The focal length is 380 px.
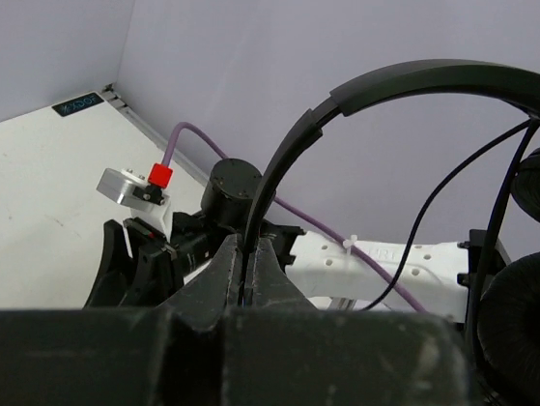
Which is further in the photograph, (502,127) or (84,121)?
(84,121)

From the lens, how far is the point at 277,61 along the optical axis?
0.681 meters

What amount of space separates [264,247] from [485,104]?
0.570 metres

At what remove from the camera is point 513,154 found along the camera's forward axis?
22.91 inches

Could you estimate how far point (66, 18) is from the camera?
0.647 meters

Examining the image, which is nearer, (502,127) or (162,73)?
(502,127)

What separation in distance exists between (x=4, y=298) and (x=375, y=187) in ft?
2.061

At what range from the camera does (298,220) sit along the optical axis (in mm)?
838

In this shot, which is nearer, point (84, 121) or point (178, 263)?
point (178, 263)

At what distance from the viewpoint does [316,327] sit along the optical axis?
0.034m

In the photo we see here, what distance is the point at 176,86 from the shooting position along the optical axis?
0.811 meters

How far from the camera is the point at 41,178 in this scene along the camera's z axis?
655 mm

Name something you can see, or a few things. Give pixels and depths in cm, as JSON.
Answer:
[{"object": "stiff headband", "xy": [368, 88], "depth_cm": 10.3}]

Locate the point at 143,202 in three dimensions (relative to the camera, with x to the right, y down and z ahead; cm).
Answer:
(-11.6, 0.0, 34.4)

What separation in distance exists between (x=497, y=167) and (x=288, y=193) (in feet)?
1.281

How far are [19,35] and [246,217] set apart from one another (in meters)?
0.514

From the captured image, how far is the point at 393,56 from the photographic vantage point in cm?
58.9

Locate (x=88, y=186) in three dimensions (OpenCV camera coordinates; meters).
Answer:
(-0.335, -0.031, 0.691)
